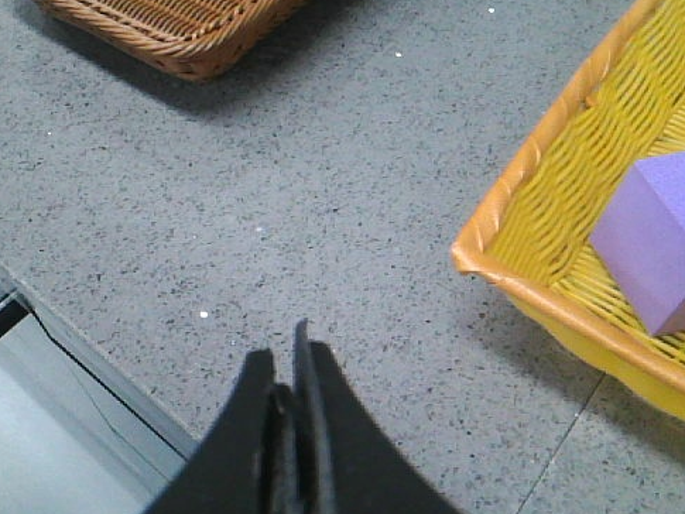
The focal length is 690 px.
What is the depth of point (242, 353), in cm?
35.8
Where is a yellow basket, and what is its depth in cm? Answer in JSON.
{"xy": [646, 96], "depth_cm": 41.3}
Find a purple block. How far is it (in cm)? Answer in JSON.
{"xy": [663, 237], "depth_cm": 30.6}
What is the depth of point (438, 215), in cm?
40.5
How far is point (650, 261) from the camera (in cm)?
31.7
